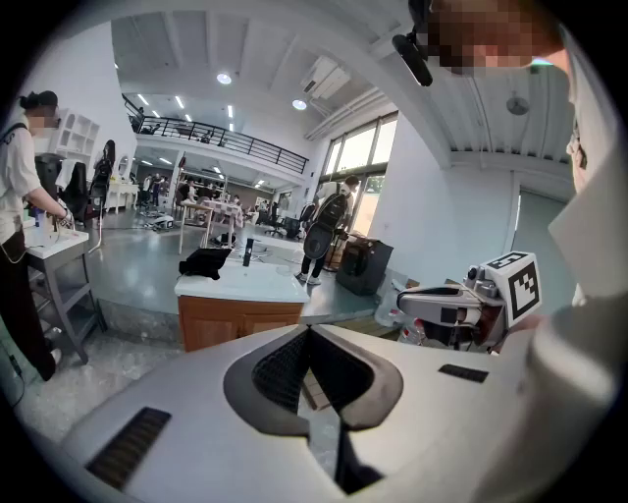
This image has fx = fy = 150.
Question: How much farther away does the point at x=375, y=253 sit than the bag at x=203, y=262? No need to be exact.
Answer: 1.4 metres.

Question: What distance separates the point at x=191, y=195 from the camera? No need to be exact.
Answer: 3.5 metres.

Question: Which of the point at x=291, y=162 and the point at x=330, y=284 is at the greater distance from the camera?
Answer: The point at x=291, y=162.

